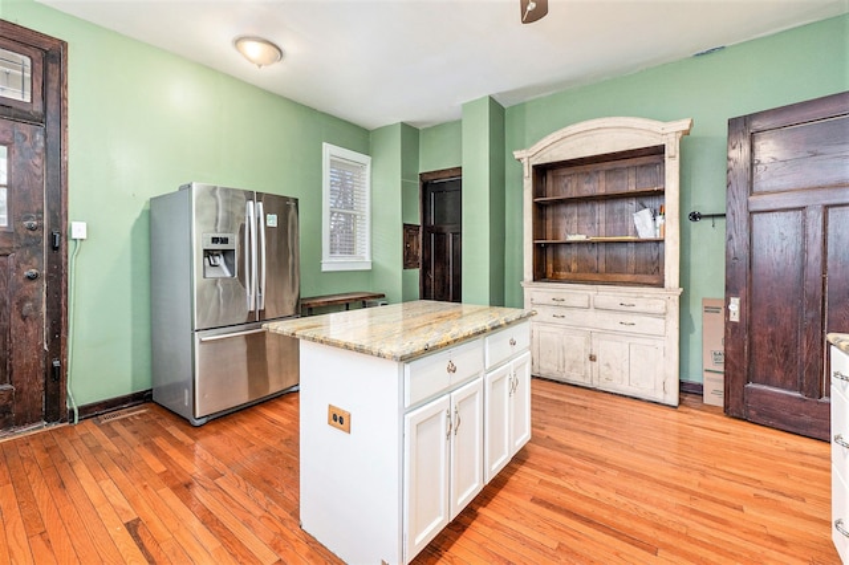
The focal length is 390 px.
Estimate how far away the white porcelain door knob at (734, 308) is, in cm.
287.9
